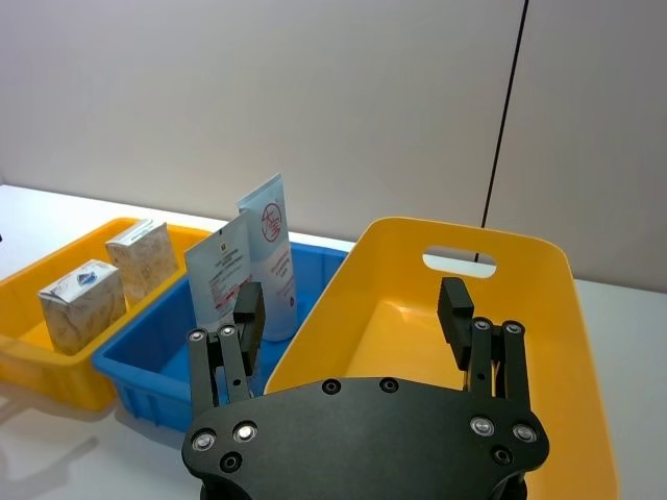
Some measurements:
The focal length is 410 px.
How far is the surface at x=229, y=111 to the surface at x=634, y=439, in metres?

about 0.612 metres

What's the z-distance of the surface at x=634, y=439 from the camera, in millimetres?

about 374 millimetres

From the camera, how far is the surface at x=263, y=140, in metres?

about 0.600 metres

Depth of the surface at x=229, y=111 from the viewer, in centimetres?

about 59.6 centimetres

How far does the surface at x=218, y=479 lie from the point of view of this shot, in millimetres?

about 102 millimetres

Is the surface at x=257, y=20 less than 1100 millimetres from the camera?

yes

